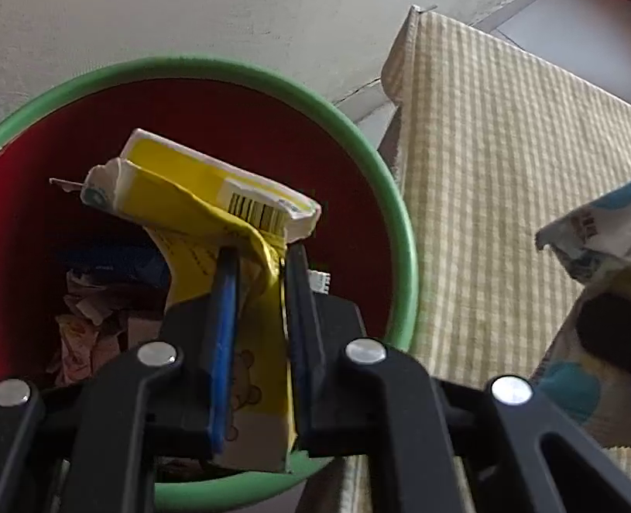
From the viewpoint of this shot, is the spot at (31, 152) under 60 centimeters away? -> Yes.
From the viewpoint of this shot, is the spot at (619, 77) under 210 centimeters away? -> Yes.
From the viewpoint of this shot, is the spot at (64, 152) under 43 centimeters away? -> Yes.
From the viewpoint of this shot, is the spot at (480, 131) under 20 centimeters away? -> No.
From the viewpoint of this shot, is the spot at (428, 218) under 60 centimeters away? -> Yes.
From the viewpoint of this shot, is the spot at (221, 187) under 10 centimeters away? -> No.
